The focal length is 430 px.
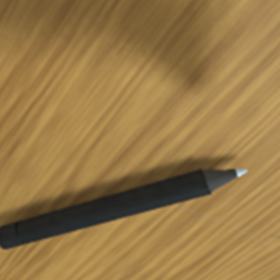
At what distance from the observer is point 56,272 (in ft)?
0.67

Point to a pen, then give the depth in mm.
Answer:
(114, 206), 164 mm

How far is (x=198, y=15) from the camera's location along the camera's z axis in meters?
0.12

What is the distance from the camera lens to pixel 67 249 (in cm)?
19.3

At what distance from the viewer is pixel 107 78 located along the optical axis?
13.6 centimetres

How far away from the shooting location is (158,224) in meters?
0.18

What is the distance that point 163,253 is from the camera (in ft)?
0.65
